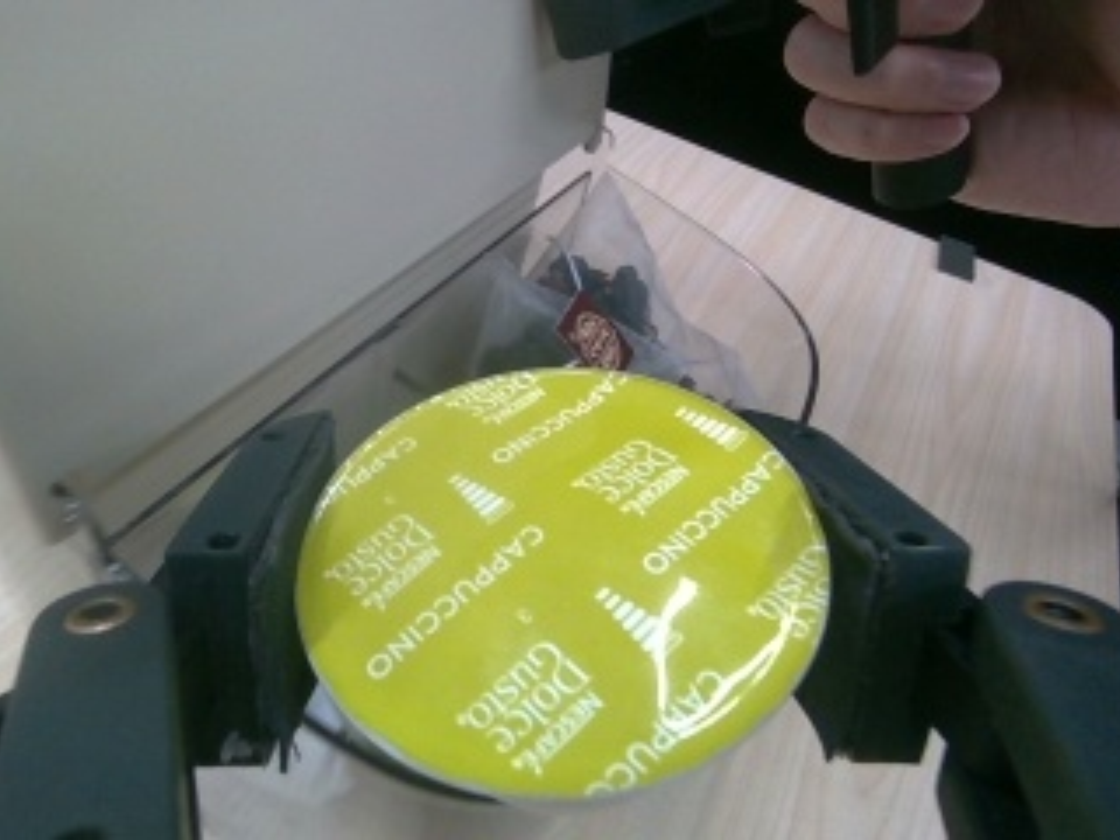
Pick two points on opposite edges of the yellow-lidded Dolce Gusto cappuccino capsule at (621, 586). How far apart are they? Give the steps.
Physical size: about 5.2 cm
Endpoints: (299, 586), (827, 586)
Size in pixels = 827 - 299 = 528 px
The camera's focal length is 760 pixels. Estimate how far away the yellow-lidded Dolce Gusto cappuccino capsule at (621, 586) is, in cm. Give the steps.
Depth = focal length * physical size / size in pixels = 760 * 5.2 / 528 = 7.5 cm
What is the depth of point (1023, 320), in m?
0.398
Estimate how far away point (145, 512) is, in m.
0.110
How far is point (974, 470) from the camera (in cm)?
31.3
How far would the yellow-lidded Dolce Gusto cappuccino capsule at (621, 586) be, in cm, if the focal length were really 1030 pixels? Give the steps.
Depth = focal length * physical size / size in pixels = 1030 * 5.2 / 528 = 10.1 cm
